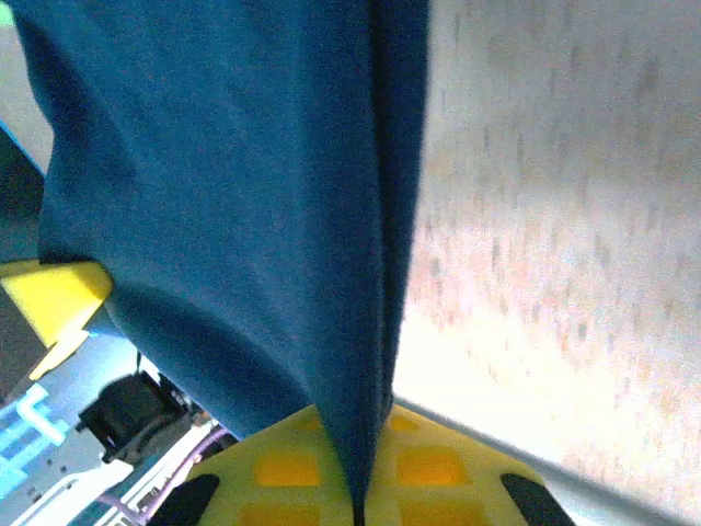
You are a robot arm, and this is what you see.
Answer this for the image: point (362, 32) closer to the camera than point (36, 266)? Answer: Yes.
Is point (341, 185) nearer than 4 in to the camera or not? Answer: Yes.
Does point (437, 299) fall at a range of less than 12 in from the camera? Answer: Yes.
Who's farther from the camera here, point (463, 67) or point (451, 309)? Answer: The more distant is point (451, 309).
Quick one: depth of point (421, 501)? I need it in inches. Roughly is fine. Answer: Approximately 2 in.
